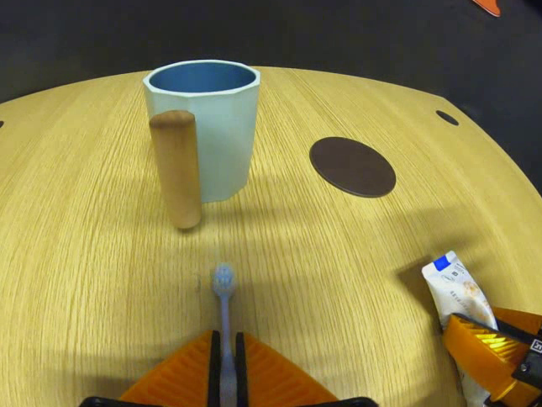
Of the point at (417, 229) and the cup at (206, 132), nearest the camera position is the cup at (206, 132).
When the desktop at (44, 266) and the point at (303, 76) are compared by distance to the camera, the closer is the desktop at (44, 266).
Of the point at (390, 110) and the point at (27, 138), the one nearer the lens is the point at (27, 138).
